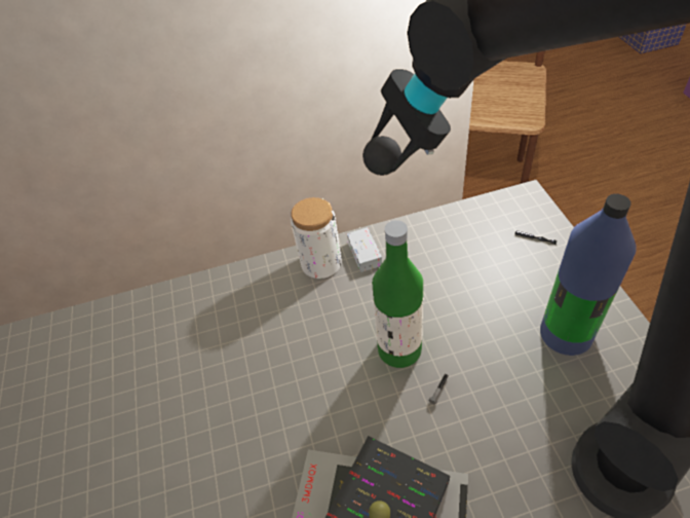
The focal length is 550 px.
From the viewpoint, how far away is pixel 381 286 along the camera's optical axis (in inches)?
30.66

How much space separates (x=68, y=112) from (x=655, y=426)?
118.6 centimetres

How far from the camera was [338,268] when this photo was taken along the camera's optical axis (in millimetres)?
1061

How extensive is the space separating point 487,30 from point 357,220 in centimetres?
110.3

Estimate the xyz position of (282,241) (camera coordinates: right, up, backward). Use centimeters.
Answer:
(-18.2, 5.3, -161.1)

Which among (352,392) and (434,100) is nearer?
(434,100)

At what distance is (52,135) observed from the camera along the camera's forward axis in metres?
1.186

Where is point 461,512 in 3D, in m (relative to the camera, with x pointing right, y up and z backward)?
(0.162, -0.351, -0.756)

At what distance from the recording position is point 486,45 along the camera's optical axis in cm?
56.1

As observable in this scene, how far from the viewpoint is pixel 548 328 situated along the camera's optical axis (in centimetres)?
89.3

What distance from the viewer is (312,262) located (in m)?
1.018

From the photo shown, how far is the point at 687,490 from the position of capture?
2.472 ft

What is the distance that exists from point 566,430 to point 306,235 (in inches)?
20.55

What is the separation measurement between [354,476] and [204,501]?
22.7 cm

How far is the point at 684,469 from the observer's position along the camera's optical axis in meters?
0.596

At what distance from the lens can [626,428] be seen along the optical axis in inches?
24.10

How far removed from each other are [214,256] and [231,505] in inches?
34.84

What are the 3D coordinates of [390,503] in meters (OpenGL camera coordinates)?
(0.063, -0.334, -0.748)

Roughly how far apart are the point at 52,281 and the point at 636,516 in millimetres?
1422
